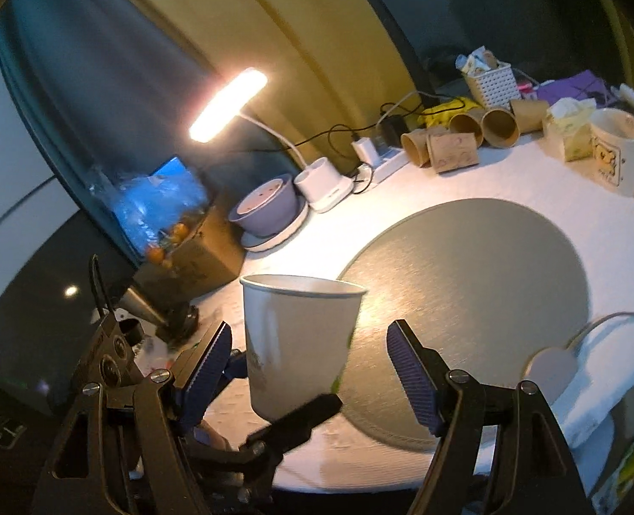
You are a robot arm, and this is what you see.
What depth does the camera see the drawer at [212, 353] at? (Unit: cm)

No drawer in view, so I can't say.

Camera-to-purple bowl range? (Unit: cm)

The camera is 49.2 centimeters from the purple bowl.

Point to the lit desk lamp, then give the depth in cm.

[231, 101], 34.7 centimeters

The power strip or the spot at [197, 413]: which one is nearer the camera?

Should be the spot at [197, 413].

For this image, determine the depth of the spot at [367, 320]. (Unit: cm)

About 28.6 centimeters.

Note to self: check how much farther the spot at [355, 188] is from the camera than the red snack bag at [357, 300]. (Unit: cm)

I don't see a red snack bag.

